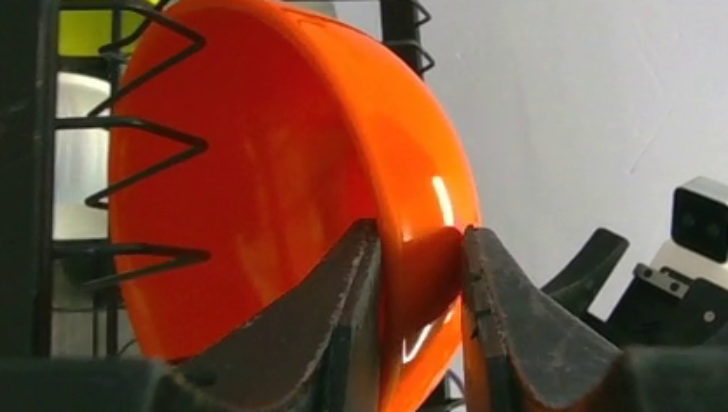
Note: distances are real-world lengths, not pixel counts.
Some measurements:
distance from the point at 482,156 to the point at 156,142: 75.1 centimeters
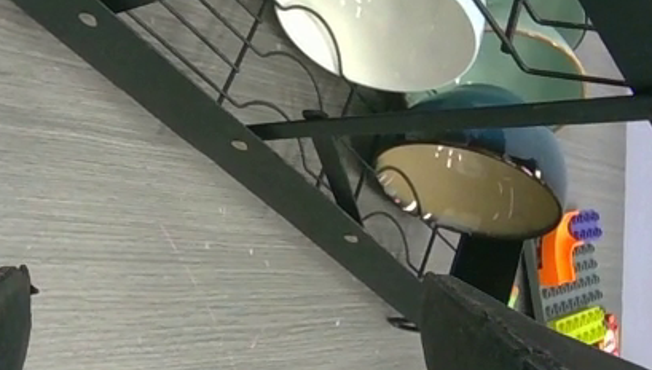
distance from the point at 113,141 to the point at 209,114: 6.1 centimeters
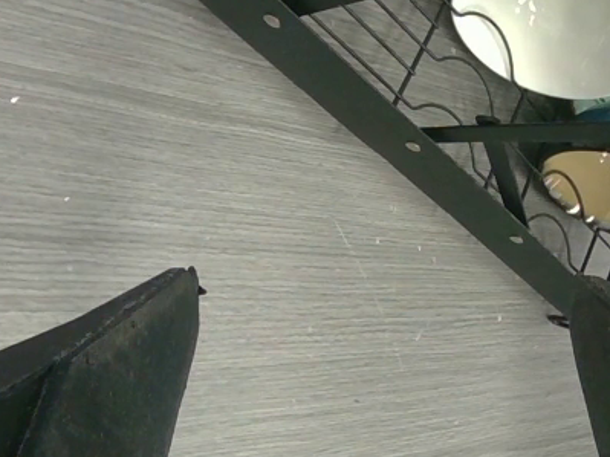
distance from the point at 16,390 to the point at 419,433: 37.6 centimeters
